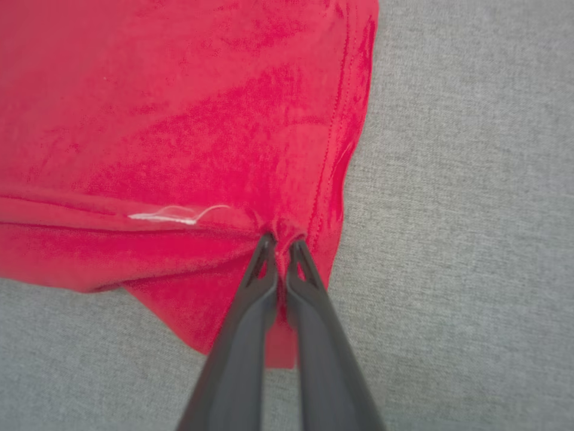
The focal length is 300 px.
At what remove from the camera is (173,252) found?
14.5cm

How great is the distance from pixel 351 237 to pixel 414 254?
29 mm

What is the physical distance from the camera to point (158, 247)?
0.15 metres

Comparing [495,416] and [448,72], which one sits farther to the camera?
[448,72]

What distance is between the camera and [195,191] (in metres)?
0.15

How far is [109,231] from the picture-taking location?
152mm

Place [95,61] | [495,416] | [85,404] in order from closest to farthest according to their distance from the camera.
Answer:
[495,416] < [85,404] < [95,61]

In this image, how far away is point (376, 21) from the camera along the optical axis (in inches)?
6.33

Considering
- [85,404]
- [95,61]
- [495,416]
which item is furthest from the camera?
[95,61]

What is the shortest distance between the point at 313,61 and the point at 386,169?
2.78 inches

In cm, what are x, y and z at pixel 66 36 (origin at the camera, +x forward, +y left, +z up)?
(18.2, 14.8, 12.0)

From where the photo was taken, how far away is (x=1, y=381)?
0.15 m

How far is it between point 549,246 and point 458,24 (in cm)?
12.8

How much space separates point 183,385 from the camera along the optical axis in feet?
0.46

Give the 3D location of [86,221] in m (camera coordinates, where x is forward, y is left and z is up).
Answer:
(0.152, 0.109, -0.003)

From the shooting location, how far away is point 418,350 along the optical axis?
0.13 metres

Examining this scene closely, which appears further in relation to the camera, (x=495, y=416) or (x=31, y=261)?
(x=31, y=261)

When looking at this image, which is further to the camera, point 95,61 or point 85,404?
point 95,61

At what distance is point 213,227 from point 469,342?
0.13m

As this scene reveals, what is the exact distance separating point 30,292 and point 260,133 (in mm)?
161

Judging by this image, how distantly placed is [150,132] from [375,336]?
0.16m

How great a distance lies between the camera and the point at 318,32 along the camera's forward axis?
0.532 feet

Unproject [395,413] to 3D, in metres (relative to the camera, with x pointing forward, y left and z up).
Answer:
(0.130, -0.048, -0.087)
